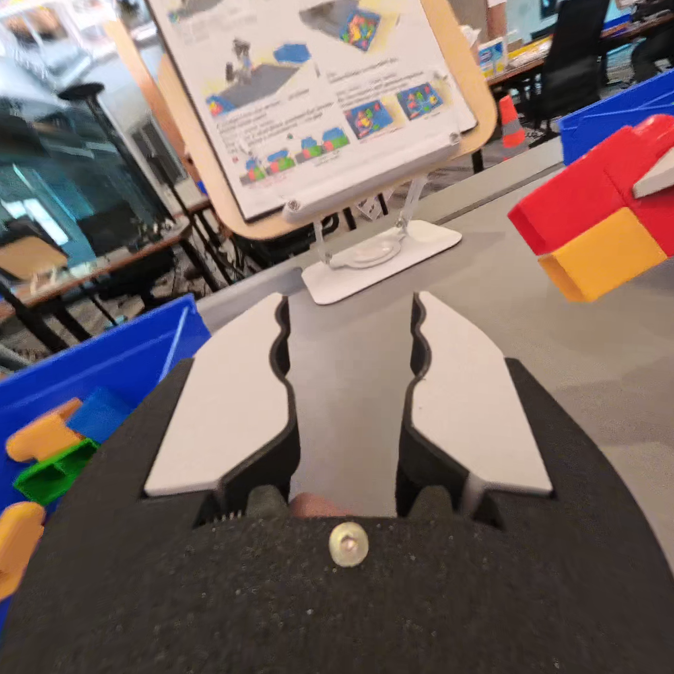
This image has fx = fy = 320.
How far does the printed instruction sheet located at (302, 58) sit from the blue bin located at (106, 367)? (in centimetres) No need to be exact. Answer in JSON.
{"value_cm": 38}

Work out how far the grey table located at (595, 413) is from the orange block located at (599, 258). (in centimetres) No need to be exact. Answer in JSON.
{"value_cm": 9}

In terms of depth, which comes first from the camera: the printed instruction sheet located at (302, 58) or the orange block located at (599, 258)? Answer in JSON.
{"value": "orange block"}

